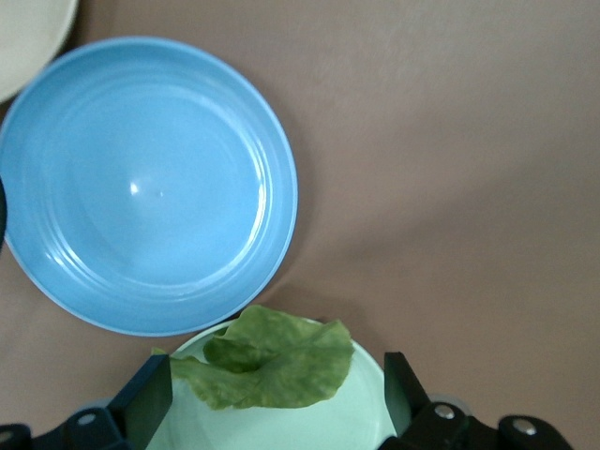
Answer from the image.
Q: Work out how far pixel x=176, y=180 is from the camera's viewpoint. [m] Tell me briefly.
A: It's 0.262 m away.
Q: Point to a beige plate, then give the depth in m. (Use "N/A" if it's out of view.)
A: x=28, y=28, 0.237 m
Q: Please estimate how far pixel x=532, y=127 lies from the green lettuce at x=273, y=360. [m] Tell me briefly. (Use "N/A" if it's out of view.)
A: 0.264 m
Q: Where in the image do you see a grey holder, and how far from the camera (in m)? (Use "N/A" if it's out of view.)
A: N/A
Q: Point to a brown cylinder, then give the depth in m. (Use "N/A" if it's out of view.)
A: N/A
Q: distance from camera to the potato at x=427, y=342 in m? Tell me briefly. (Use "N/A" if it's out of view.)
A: N/A
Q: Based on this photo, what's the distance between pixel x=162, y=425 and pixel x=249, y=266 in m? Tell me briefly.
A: Roughly 0.140 m.
